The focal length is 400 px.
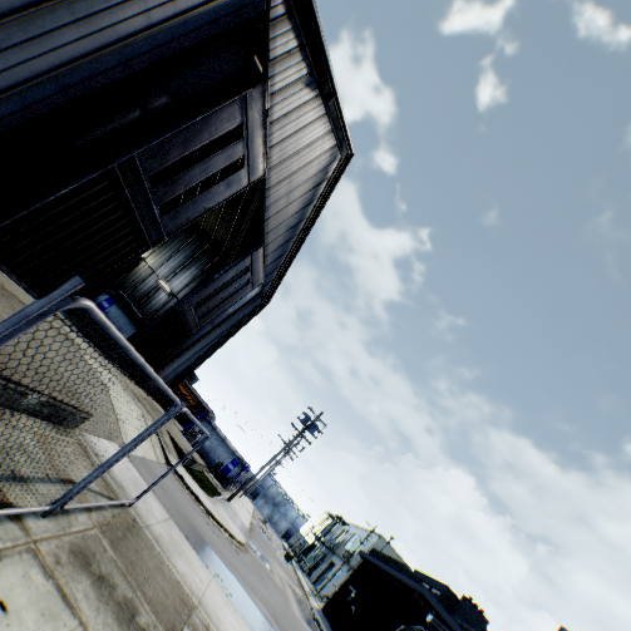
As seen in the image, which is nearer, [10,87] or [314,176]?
[10,87]

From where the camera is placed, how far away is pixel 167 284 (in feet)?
104

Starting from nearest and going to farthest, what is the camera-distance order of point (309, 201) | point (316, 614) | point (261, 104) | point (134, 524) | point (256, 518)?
point (134, 524)
point (261, 104)
point (309, 201)
point (316, 614)
point (256, 518)

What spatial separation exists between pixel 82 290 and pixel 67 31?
8798 millimetres

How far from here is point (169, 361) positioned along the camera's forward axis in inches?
1016

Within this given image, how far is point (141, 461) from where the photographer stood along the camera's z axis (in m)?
13.7

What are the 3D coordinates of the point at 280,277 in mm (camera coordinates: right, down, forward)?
(-2724, -2754, 29329)

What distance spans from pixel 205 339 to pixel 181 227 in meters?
12.9

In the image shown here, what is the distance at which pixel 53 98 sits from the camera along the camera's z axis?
9367 millimetres

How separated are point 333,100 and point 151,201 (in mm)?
9043

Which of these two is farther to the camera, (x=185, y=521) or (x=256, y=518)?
(x=256, y=518)

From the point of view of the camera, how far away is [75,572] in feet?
15.4

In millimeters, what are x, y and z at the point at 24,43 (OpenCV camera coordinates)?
(-6212, -5780, 8177)

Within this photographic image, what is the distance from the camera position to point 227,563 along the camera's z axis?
14423mm

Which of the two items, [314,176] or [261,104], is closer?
[261,104]

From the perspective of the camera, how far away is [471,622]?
1182 inches

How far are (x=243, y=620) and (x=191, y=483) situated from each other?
1010cm

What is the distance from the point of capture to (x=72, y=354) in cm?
1181

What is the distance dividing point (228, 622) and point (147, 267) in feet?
93.1

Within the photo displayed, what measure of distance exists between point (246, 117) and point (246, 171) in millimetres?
2662

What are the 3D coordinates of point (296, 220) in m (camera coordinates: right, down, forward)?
(-1.28, -5.81, 24.52)

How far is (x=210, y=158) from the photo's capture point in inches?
579

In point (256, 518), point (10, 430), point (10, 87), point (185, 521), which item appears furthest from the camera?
point (256, 518)
